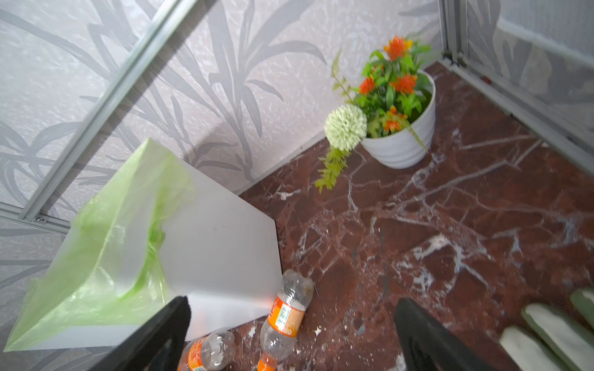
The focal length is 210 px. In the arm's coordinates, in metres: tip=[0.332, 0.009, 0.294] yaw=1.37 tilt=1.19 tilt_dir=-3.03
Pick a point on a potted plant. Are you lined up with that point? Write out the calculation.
Potted plant: at (386, 116)
Spot straight below the gripper: (417, 330)
Gap right in the picture ~ 0.063 m, ignoring height (the point only appears left of the landing spot because of the viewpoint)
Gap up in the picture ~ 0.225 m
Picture right, in the arm's axes = (cos(yaw), sin(yaw)) = (cos(1.37), sin(1.37)) = (0.199, 0.980)
Picture up, in the arm's axes = (-sin(yaw), cos(yaw)) = (-0.980, 0.199)
Move = gap right * picture right + gap up * picture up = 0.063 * (0.199, 0.980) + 0.225 * (-0.980, 0.199) = (-0.208, 0.107) m
New position = tip + move = (0.332, 0.009) + (-0.208, 0.107) = (0.124, 0.116) m
Distance to move = sqrt((-0.208)**2 + 0.107**2) = 0.234 m
Lined up (within 0.02 m)? 0.234 >= 0.02, so no
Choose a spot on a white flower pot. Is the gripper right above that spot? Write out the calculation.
White flower pot: at (394, 150)
Spot straight below the gripper: (417, 330)
Gap right in the picture ~ 0.056 m, ignoring height (the point only appears left of the landing spot because of the viewpoint)
Gap up in the picture ~ 0.218 m
Picture right, in the arm's axes = (cos(yaw), sin(yaw)) = (cos(1.37), sin(1.37)) = (0.199, 0.980)
Picture up, in the arm's axes = (-sin(yaw), cos(yaw)) = (-0.980, 0.199)
Move = gap right * picture right + gap up * picture up = 0.056 * (0.199, 0.980) + 0.218 * (-0.980, 0.199) = (-0.202, 0.098) m
New position = tip + move = (0.332, 0.009) + (-0.202, 0.098) = (0.130, 0.107) m
Distance to move = sqrt((-0.202)**2 + 0.098**2) = 0.225 m
Lined up (within 0.02 m)? 0.225 >= 0.02, so no
